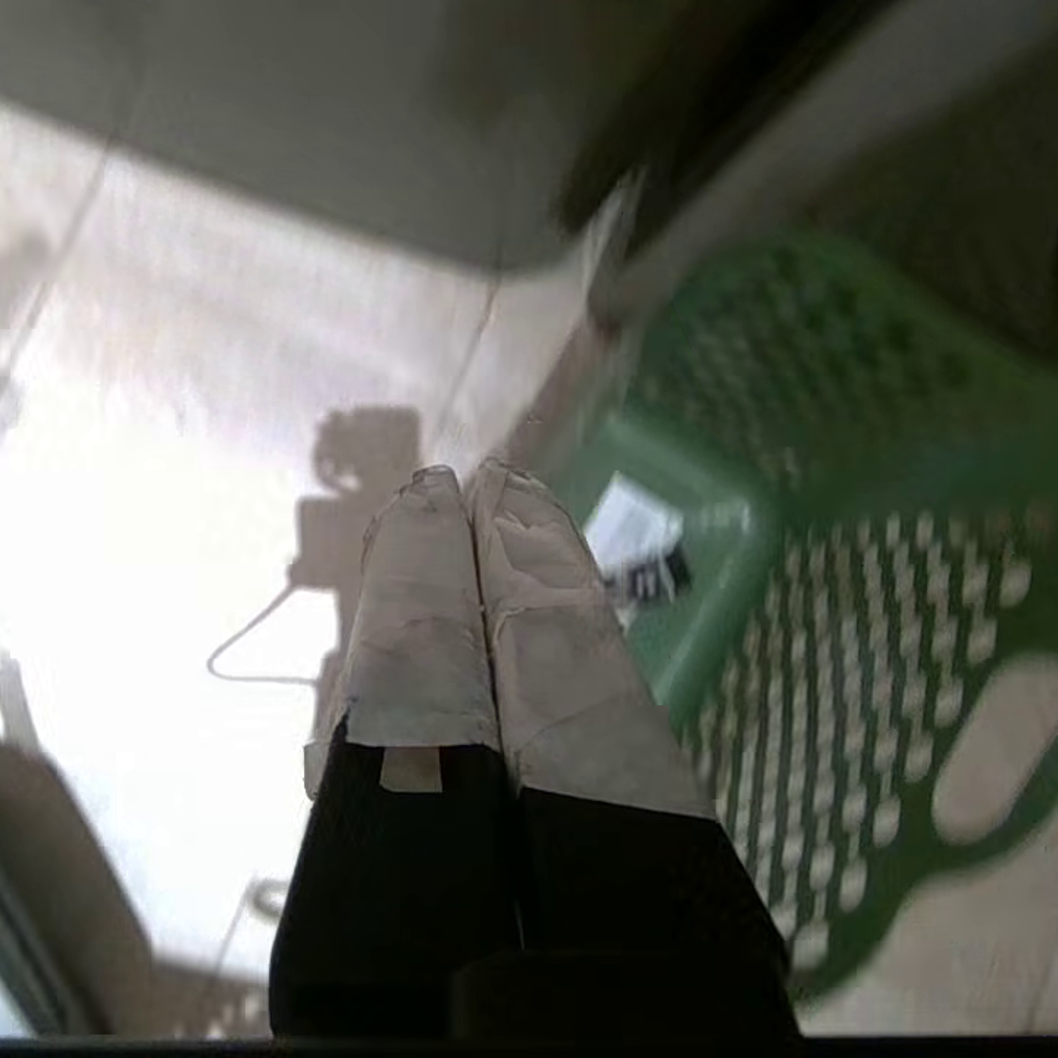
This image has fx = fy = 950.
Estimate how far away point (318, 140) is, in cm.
65.3
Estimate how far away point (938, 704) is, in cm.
54.2
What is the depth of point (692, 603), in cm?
81.9
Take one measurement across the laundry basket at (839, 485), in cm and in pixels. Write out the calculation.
Actual span ≈ 34.0 cm
Edge pixels: (730, 256), (1011, 846)
Span in the image = √((1011 - 730)² + (846 - 256)²) = 653 px
